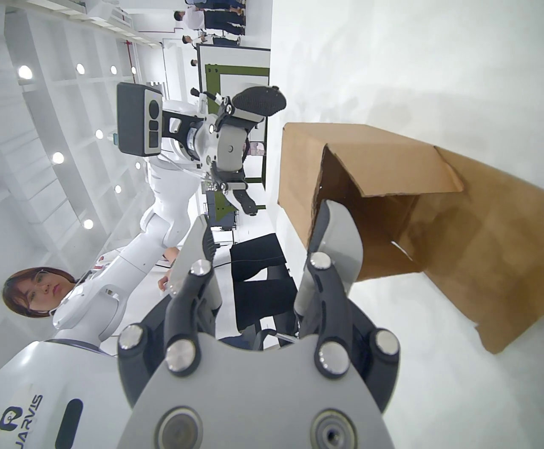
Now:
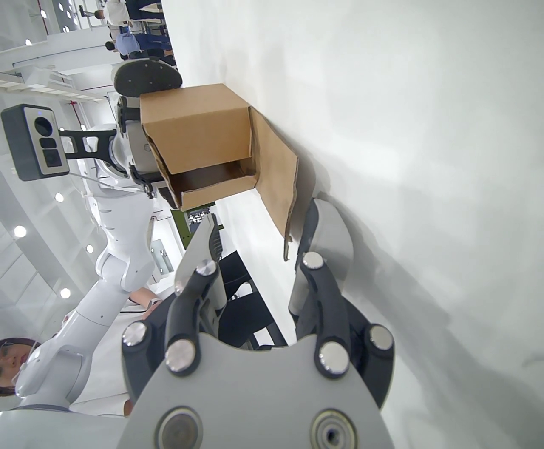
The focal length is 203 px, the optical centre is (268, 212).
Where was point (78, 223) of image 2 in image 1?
[112, 162]
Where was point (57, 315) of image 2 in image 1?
[76, 241]
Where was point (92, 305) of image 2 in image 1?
[138, 255]
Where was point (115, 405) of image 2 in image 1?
hidden
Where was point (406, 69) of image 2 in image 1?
out of view
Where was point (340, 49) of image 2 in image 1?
out of view
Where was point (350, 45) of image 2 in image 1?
out of view
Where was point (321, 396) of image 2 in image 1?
on the gripper
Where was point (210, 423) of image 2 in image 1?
on the gripper
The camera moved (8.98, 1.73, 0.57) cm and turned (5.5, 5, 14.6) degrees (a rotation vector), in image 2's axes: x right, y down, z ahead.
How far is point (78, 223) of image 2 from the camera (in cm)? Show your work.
Match in image 1: (112, 162)
Lens distortion: too large to triangulate
Estimated depth ~ 483.0 cm
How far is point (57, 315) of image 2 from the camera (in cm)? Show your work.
Match in image 1: (76, 241)
Lens distortion: too large to triangulate
Estimated depth ~ 370.4 cm
